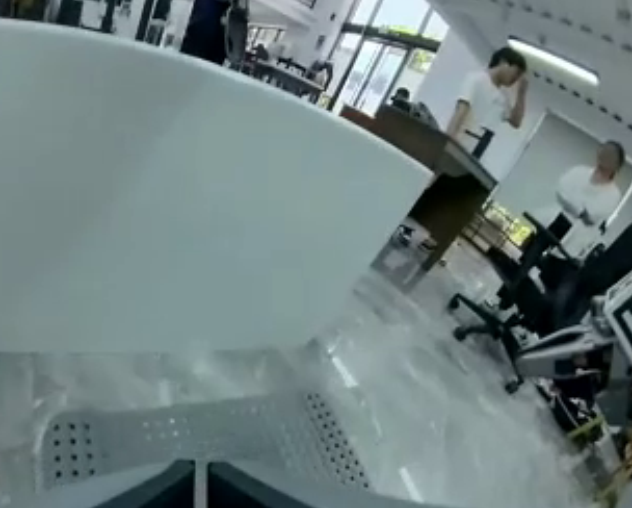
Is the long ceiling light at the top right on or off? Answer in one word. On
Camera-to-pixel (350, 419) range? About 30.7 inches.
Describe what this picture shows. A tilted view of a bright indoor room shows a large smooth white object close to the camera, a grey perforated mat on a shiny floor, and two people in white tops near a desk and an office chair in the background.
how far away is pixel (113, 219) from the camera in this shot 15.0 inches, roughly.
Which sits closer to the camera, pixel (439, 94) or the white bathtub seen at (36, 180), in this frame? The white bathtub seen at (36, 180) is nearer the lens.
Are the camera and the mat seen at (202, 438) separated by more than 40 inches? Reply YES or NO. NO.
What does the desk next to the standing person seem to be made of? It seems to be made of brown wood.
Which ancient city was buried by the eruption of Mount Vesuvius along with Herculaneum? Pompeii
